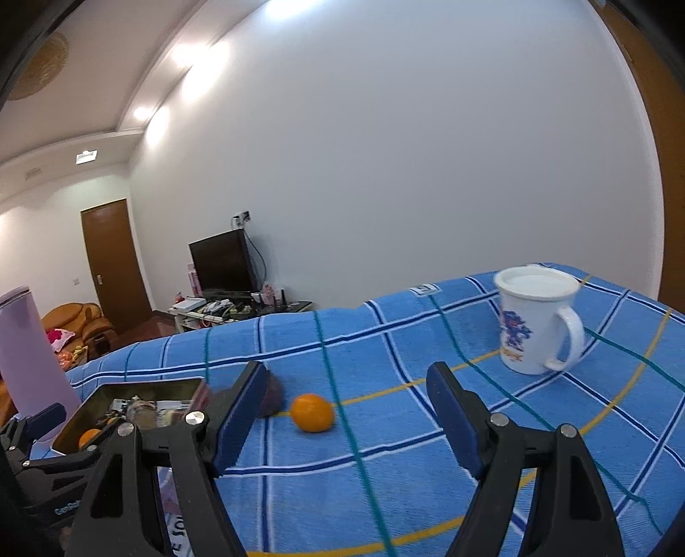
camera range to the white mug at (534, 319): 0.203 m
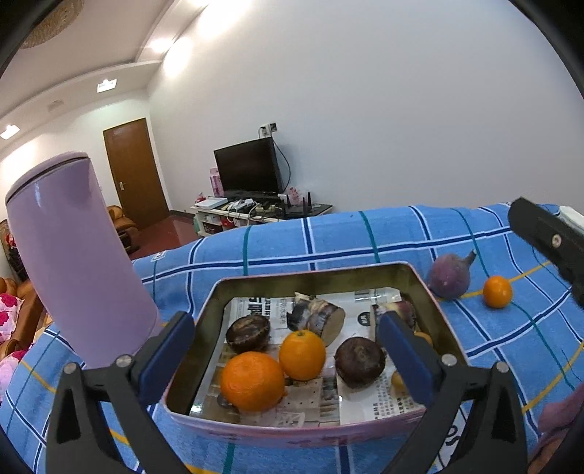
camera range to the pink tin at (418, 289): 0.178 m
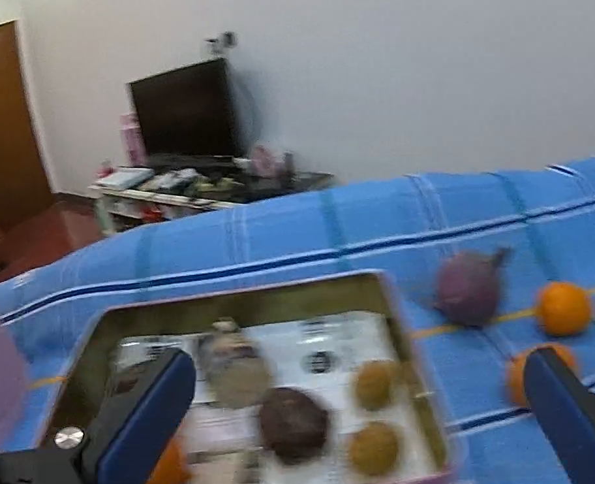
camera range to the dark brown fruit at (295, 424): 0.178 m
